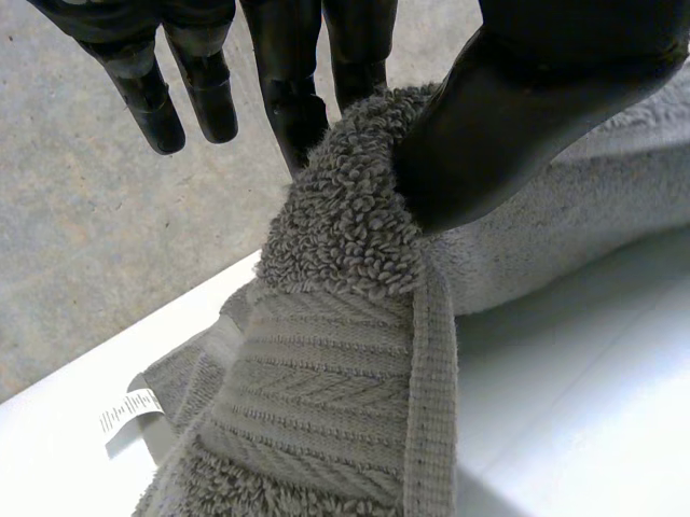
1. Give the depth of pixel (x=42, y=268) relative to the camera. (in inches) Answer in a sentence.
The camera is separated from pixel (x=42, y=268) by 21.5 in.
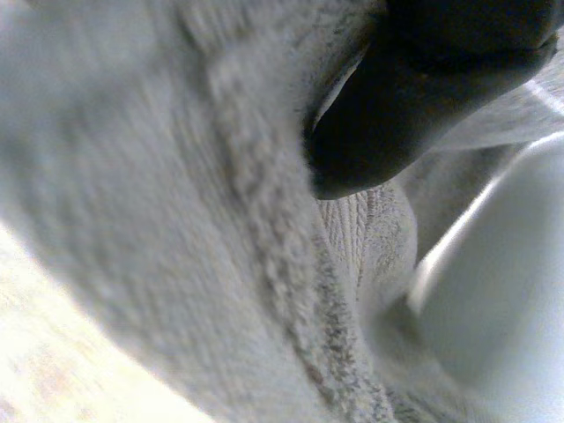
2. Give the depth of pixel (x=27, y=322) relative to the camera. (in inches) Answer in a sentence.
The camera is separated from pixel (x=27, y=322) by 17.8 in.
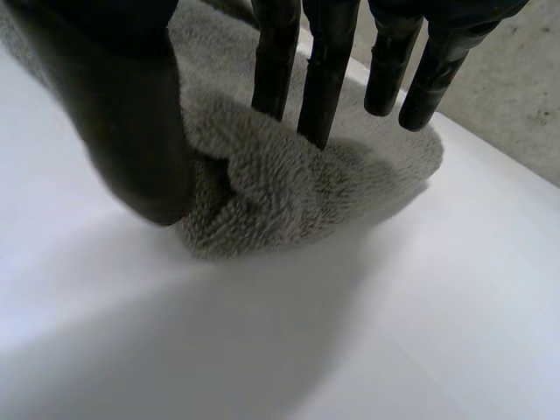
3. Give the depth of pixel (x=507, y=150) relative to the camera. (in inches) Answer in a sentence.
The camera is separated from pixel (x=507, y=150) by 21.8 in.
